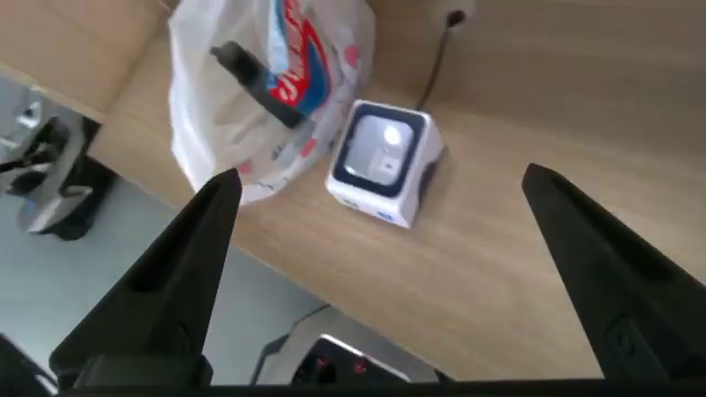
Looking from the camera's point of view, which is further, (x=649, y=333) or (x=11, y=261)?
(x=11, y=261)

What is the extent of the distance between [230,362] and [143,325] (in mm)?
1344

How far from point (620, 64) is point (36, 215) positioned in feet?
6.58

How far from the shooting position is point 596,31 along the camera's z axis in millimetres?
393

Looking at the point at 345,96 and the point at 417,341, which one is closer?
the point at 417,341

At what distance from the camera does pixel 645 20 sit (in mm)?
377

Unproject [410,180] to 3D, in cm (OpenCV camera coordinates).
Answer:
(6.0, -1.6, 36.9)

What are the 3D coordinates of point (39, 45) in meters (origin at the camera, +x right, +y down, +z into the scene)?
(-0.533, -0.255, 0.606)

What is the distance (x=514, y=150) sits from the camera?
1.256 feet

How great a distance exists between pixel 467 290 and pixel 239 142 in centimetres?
37.5

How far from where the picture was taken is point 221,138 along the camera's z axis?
1.783 ft

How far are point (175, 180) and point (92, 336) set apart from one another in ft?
1.80

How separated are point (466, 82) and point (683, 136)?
0.21 m

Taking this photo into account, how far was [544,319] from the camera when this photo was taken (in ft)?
1.06

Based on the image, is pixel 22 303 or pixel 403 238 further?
pixel 22 303

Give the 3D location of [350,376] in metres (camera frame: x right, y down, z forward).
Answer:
(-0.005, 0.433, 0.857)

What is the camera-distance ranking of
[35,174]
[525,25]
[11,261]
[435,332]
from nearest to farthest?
[435,332] < [525,25] < [35,174] < [11,261]

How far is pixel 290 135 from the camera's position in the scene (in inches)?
20.03

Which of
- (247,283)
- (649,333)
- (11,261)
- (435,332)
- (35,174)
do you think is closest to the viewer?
(649,333)

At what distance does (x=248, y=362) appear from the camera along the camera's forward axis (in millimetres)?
1206

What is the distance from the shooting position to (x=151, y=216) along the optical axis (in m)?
1.62

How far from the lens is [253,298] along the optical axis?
50.39 inches

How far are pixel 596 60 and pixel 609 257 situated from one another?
0.40 metres
